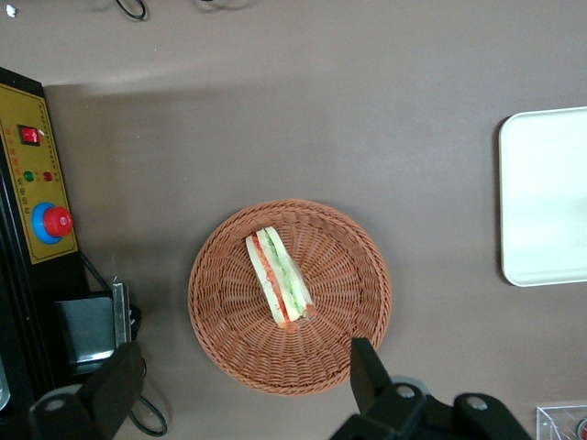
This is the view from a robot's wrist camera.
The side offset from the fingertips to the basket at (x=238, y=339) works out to 7.6 cm left.
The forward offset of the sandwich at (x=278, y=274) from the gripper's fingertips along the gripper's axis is 30.3 cm.
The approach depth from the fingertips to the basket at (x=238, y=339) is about 37.3 cm.
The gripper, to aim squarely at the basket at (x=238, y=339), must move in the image down.
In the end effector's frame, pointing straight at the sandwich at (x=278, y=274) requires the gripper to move down.
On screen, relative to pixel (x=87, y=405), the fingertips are higher.
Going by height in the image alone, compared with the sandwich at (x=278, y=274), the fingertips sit lower.
